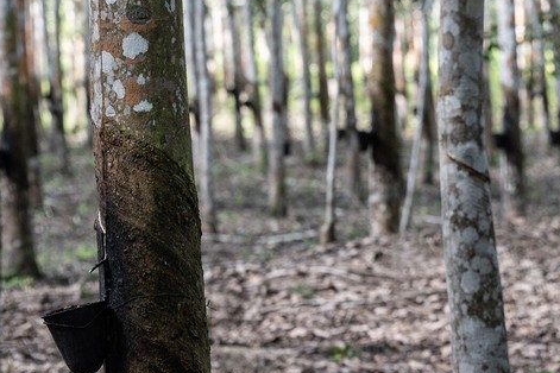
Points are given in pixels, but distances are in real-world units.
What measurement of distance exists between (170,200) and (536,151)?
24.8 meters

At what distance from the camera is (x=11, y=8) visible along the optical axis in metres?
12.6

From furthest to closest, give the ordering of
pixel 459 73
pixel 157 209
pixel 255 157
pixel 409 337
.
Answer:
pixel 255 157
pixel 409 337
pixel 459 73
pixel 157 209

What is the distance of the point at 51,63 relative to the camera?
77.9 ft

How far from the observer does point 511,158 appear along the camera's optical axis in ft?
46.9

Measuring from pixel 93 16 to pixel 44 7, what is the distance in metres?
21.0

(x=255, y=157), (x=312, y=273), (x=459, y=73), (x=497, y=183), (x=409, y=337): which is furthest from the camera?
(x=255, y=157)

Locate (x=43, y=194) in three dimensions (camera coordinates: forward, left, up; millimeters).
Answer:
(19589, 3823, -121)

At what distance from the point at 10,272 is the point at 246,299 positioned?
109 inches

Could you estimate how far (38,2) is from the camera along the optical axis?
94.6 feet

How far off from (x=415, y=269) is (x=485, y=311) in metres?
6.29

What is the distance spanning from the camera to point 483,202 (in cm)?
461

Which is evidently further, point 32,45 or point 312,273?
point 32,45

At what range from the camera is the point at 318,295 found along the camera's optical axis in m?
10.4

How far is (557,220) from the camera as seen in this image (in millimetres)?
13337

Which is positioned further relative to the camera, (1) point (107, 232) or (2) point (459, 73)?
(2) point (459, 73)

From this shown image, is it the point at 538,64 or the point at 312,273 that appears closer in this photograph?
the point at 312,273

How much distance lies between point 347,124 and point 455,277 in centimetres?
1188

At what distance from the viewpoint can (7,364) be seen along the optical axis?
8.47m

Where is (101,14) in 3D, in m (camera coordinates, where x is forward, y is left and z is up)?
(3.30, 0.49, 0.47)

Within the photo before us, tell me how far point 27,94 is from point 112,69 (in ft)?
36.7

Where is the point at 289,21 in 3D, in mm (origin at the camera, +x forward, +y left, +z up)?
(48940, -395, 6808)

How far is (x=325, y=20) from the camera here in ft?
149
